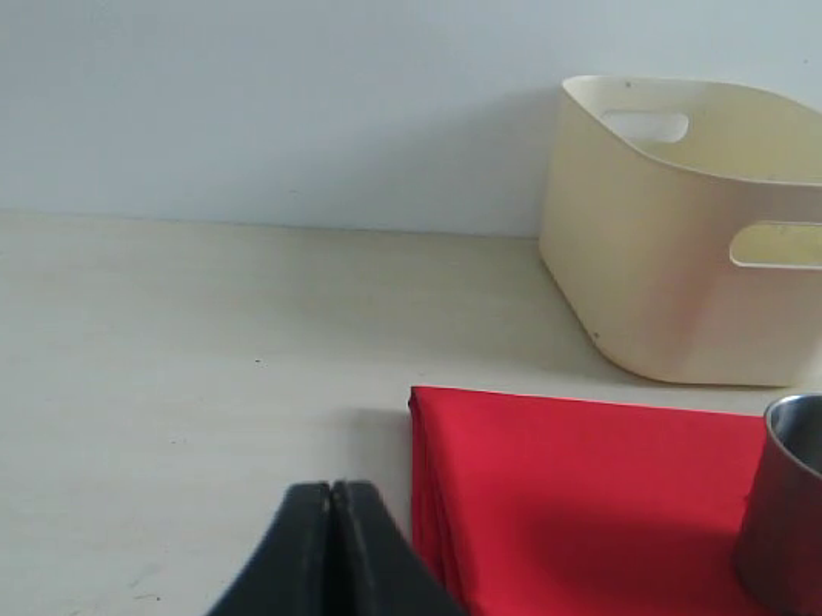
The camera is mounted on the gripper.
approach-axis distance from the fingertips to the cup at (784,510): 15.7 cm.
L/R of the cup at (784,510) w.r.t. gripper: Right.
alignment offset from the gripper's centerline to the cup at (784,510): Right 17.8 cm, then down 9.8 cm.
